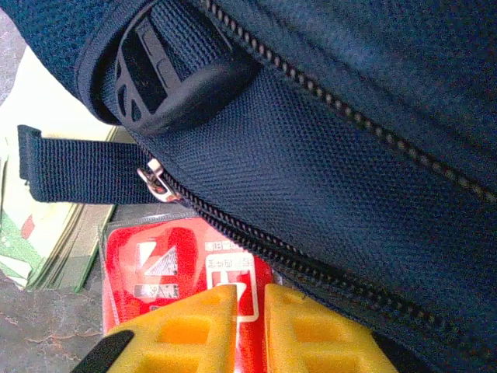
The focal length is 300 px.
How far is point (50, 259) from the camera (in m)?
0.140
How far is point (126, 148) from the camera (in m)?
0.114
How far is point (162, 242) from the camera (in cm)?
11.6
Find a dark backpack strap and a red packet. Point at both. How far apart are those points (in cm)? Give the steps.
Dark backpack strap: at (81, 171), depth ≈ 11.1 cm
Red packet: at (158, 263), depth ≈ 11.5 cm
Gap in the image plane ≈ 4.4 cm
Depth gap = 11.5 − 11.1 = 0.4 cm
Straight-line distance = √(gap in the image plane² + depth gap²) = √(4.4² + 0.4²) = 4.4 cm
